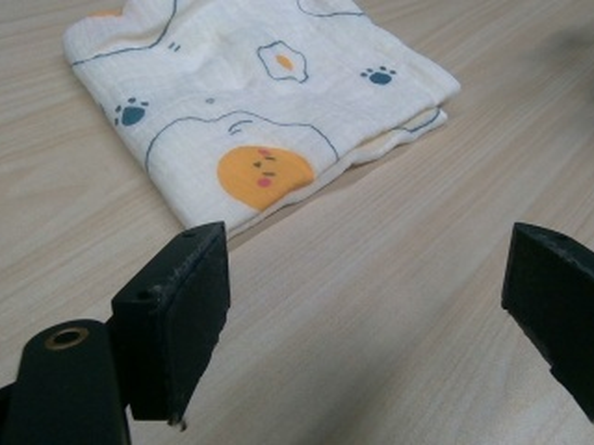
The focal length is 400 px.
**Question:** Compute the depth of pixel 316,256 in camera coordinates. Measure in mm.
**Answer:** Roughly 154 millimeters from the viewpoint.

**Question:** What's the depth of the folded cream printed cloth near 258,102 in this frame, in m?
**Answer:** Roughly 0.189 meters from the viewpoint.

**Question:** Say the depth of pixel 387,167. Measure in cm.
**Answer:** Its depth is about 18.4 centimeters.

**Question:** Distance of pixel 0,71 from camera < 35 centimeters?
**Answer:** yes

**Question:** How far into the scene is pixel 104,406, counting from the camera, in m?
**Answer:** 0.053 meters from the camera.

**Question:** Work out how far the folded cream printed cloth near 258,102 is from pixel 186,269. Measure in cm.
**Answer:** They're about 12.9 centimeters apart.

